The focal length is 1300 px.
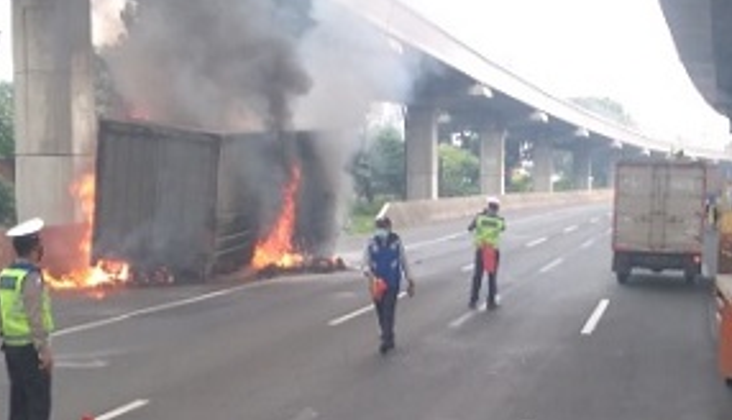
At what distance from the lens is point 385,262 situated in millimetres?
13475

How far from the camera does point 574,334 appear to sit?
15.3 metres

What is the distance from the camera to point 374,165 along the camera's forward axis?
75.2 m

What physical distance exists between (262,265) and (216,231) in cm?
267

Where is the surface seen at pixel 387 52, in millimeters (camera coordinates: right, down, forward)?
(566, -4128, 34700)

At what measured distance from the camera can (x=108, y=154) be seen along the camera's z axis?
19576mm

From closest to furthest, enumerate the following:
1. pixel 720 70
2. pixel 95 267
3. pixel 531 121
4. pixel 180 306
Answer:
pixel 180 306 < pixel 95 267 < pixel 720 70 < pixel 531 121

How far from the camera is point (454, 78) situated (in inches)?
2121

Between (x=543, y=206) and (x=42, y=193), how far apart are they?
57450 mm

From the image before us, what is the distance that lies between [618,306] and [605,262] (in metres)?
9.84

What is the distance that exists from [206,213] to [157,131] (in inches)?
85.4

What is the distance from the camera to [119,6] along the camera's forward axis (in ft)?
90.3

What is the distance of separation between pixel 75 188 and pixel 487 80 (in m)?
33.9

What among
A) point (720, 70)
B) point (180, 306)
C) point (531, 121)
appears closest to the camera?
point (180, 306)

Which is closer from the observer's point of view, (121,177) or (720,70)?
(121,177)

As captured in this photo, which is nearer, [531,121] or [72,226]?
[72,226]

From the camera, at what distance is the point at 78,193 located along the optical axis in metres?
24.9

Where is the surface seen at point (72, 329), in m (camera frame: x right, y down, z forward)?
(-3.60, 1.46, 15.89)

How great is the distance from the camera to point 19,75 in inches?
959

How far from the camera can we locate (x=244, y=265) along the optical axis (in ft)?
78.1

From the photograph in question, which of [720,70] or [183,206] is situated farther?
[720,70]

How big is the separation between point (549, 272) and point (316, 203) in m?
4.72

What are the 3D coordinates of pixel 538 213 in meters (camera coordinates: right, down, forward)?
(8.54, 0.21, 64.85)
